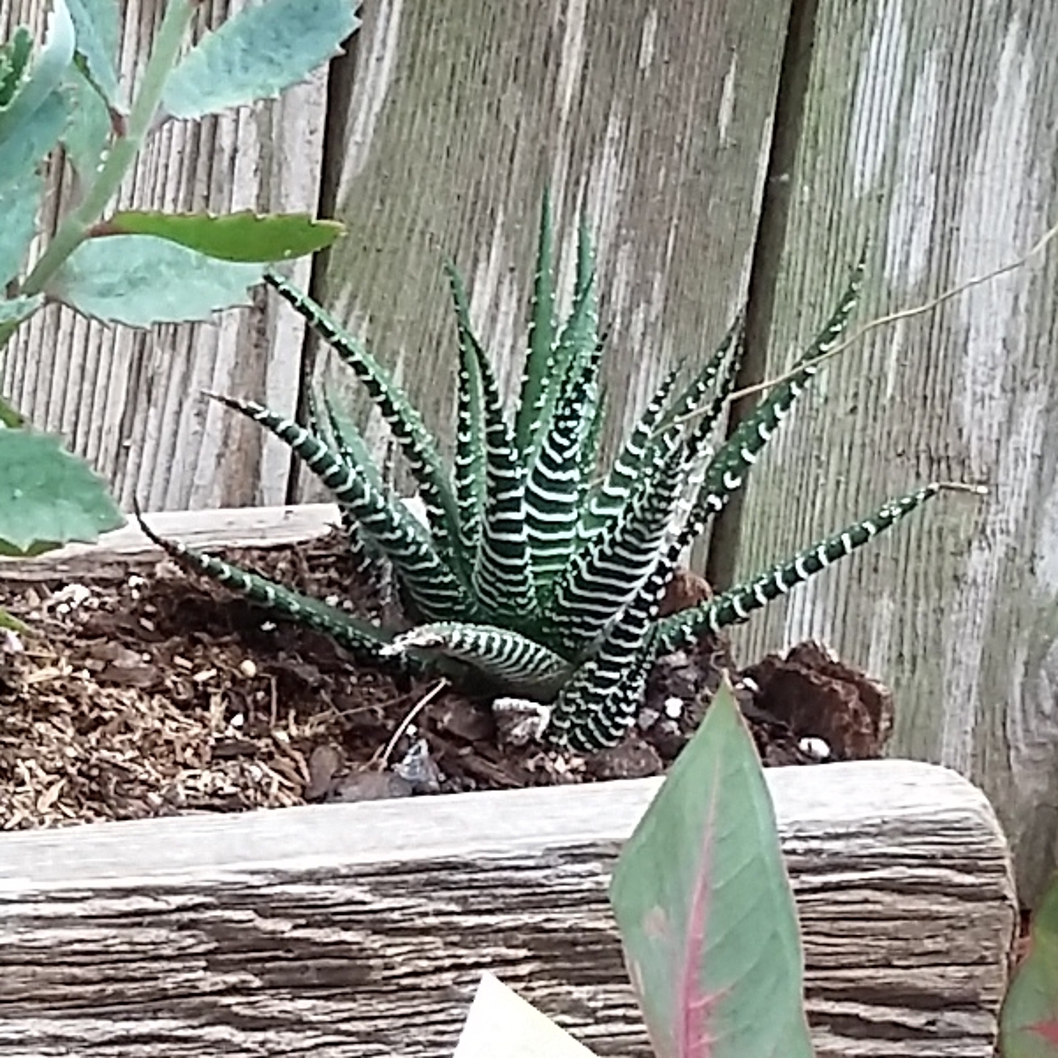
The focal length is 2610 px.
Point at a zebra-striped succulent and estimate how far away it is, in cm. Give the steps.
Pixel: (544, 509)
Edge pixels: (159, 541), (935, 488)
Size in the image = √((935 − 159)² + (541 − 488)²) = 778 px
Real size ≈ 14.5 cm
Distance = focal length × real size / size in the image = 2610 × 14.5 / 778 = 48.6 cm
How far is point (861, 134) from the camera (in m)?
0.63
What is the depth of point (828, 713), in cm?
49.6
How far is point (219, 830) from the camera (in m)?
0.41
